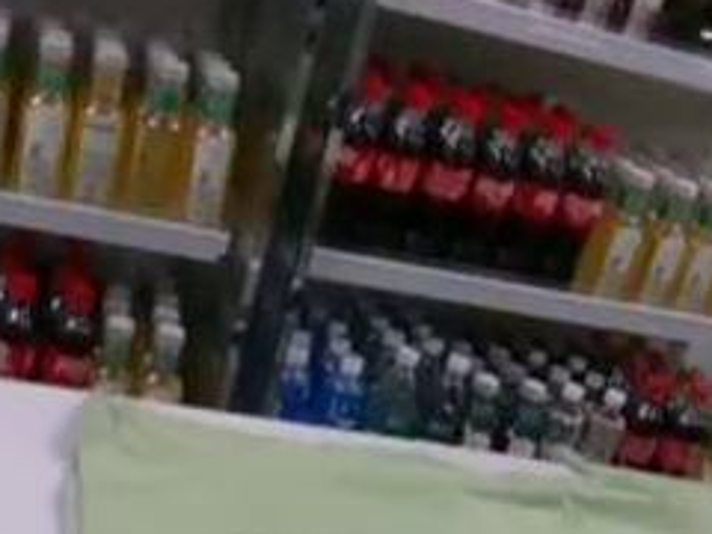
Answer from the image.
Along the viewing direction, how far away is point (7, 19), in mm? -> 1210
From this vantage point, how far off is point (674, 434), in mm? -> 1584
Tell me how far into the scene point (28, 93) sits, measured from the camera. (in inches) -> 46.9
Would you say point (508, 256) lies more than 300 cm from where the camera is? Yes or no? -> No.
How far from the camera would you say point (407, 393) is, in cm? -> 141.5
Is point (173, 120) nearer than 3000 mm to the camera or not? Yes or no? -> Yes.
